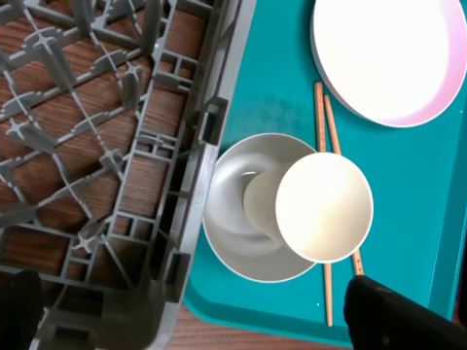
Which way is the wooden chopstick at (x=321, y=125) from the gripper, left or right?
right
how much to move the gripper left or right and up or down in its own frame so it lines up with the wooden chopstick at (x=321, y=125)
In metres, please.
right: 0.125, down: 0.021
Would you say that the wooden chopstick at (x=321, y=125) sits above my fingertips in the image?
yes
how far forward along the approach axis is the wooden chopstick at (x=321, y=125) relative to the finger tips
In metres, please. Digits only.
0.232
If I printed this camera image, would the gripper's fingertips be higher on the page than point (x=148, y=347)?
yes
